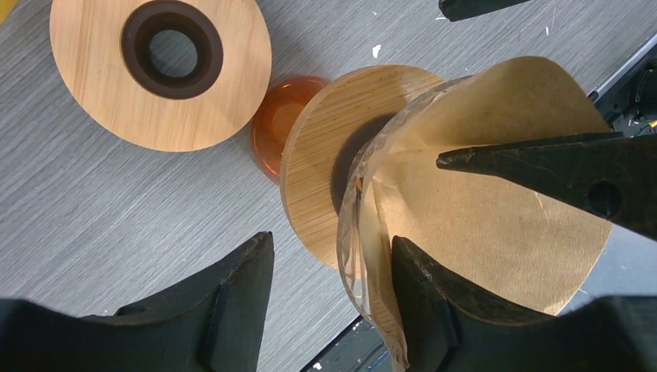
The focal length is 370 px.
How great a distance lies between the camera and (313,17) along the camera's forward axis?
278mm

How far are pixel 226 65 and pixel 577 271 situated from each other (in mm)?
219

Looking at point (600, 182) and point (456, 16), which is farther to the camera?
point (456, 16)

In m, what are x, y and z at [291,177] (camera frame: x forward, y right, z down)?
(0.155, -0.015, -0.003)

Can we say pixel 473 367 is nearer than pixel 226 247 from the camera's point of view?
Yes

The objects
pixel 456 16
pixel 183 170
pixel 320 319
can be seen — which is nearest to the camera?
pixel 456 16

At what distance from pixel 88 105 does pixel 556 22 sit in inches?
15.77

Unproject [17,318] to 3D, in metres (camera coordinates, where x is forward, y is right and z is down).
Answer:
(0.034, -0.029, 0.012)

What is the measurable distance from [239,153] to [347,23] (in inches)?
5.05

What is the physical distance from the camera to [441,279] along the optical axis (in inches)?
3.71

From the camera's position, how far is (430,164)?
0.520ft

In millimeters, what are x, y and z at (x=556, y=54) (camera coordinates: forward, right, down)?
(370, 228, -131)

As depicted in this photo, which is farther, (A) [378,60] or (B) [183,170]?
(A) [378,60]

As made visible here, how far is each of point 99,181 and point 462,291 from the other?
25.6 cm

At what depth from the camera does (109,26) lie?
0.210 m

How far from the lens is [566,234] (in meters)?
0.148

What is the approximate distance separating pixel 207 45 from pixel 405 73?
13.9 cm

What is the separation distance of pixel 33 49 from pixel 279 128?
0.496ft

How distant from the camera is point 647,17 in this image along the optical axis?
1.313ft

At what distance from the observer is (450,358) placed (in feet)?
0.229

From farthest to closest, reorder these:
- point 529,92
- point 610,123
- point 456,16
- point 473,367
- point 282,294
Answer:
point 610,123 → point 282,294 → point 456,16 → point 529,92 → point 473,367

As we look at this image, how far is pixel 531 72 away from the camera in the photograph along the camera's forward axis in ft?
0.334

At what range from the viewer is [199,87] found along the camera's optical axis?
23.8 centimetres
